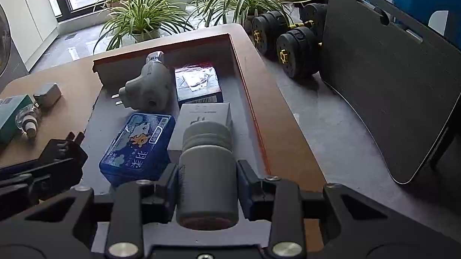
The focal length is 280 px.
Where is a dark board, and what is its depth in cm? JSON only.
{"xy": [387, 79], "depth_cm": 59.3}
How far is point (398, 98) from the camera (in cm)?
56.1
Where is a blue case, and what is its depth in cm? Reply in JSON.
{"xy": [138, 148], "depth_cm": 27.4}
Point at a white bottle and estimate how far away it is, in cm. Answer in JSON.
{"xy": [206, 169], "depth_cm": 12.4}
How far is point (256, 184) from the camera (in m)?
0.104
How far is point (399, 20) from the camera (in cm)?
53.2
